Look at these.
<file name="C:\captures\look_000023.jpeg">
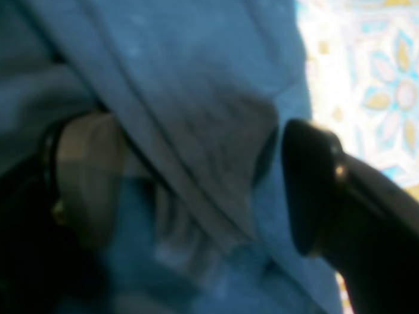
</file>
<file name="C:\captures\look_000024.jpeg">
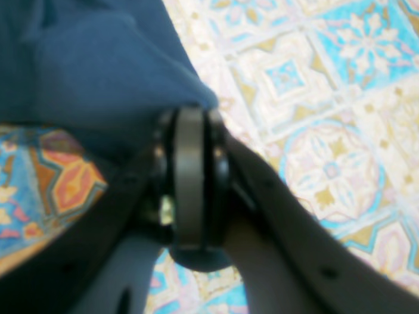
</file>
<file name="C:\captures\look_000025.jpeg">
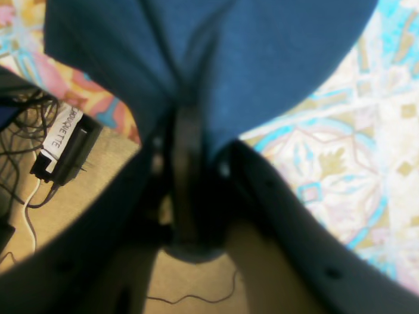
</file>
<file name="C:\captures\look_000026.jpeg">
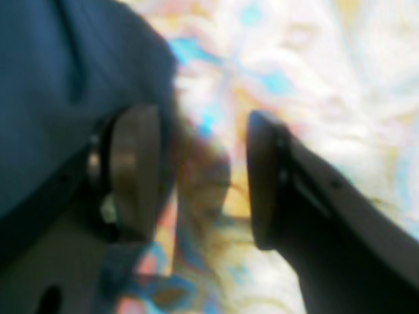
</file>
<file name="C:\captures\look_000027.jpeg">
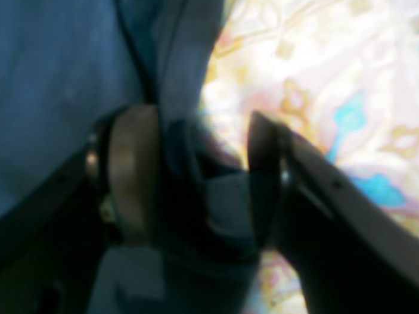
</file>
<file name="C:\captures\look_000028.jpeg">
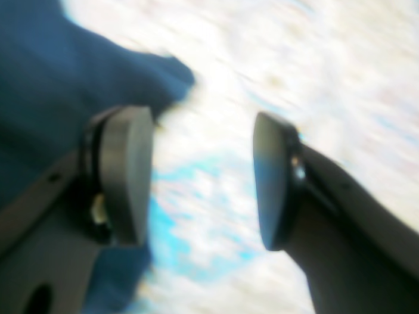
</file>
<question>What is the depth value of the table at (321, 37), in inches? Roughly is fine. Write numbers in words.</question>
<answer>Ten inches.</answer>
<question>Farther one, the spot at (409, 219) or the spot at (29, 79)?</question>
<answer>The spot at (409, 219).</answer>
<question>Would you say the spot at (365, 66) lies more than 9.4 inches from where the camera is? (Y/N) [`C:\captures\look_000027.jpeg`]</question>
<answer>N.</answer>
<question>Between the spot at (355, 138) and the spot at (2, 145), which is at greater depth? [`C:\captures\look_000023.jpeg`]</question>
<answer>The spot at (355, 138).</answer>
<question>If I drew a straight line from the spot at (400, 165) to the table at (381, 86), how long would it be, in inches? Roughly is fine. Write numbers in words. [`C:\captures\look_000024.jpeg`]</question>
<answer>Three inches.</answer>
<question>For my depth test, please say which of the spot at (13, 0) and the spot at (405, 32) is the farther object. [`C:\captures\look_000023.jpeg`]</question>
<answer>The spot at (405, 32).</answer>
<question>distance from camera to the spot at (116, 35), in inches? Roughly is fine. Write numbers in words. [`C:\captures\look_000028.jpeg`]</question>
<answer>Eight inches.</answer>
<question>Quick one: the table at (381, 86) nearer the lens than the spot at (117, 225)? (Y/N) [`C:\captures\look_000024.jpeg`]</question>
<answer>N.</answer>
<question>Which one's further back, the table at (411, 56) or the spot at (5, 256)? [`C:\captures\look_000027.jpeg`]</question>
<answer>The table at (411, 56).</answer>
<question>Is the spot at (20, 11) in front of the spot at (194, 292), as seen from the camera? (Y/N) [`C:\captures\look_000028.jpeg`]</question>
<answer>Y.</answer>
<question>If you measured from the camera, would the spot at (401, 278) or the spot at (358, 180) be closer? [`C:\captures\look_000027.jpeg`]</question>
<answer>The spot at (401, 278).</answer>
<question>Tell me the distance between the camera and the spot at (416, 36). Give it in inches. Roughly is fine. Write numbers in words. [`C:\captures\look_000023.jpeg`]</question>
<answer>Seven inches.</answer>
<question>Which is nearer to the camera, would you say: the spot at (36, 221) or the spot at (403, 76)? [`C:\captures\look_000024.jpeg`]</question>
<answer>The spot at (36, 221).</answer>
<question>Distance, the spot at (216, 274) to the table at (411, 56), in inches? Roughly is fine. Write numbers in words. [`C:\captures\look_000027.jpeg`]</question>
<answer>Four inches.</answer>
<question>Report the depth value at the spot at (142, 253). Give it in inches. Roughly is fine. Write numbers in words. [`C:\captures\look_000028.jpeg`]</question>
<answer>Nine inches.</answer>
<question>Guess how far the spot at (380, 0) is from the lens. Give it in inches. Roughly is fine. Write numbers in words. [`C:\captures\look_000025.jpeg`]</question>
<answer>Six inches.</answer>
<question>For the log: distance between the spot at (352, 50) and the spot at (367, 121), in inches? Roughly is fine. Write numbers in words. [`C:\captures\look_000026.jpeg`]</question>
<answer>One inch.</answer>
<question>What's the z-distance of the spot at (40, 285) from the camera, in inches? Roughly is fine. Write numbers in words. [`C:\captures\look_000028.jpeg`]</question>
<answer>Three inches.</answer>
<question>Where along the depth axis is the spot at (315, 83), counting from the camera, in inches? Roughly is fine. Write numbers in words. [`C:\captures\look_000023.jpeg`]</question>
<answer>Six inches.</answer>
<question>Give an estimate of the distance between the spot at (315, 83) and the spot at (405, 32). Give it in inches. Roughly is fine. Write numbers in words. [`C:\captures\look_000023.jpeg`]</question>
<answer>Three inches.</answer>
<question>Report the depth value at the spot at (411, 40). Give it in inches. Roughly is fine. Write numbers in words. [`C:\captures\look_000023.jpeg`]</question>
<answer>Seven inches.</answer>
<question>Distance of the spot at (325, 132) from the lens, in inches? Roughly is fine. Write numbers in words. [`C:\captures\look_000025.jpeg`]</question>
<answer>Seven inches.</answer>
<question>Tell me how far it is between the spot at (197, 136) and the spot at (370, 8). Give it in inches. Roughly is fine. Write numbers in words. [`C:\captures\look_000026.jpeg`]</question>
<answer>Three inches.</answer>
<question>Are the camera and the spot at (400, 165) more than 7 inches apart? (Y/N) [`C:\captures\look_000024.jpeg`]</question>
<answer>Y.</answer>
